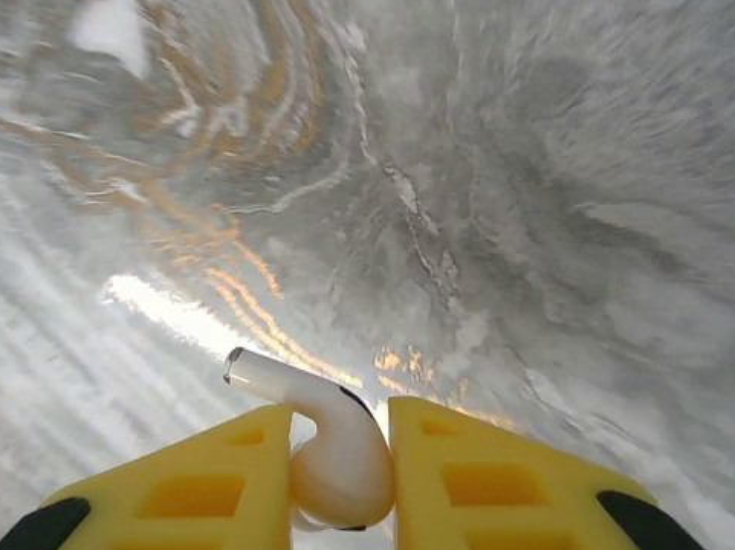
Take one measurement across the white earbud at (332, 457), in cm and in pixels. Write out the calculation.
Actual size ≈ 2.6 cm
Edge pixels: (279, 363), (371, 525)
Size in the image = √((371 − 279)² + (525 − 363)²) = 186 px
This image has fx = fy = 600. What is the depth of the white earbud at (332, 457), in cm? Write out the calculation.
Distance = focal length × actual size / size in the image = 600 × 2.6 / 186 = 8.4 cm
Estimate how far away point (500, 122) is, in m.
0.12
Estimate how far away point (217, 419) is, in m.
0.14
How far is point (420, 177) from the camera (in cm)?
12.3
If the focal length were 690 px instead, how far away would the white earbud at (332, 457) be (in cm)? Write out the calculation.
Distance = focal length × actual size / size in the image = 690 × 2.6 / 186 = 9.6 cm
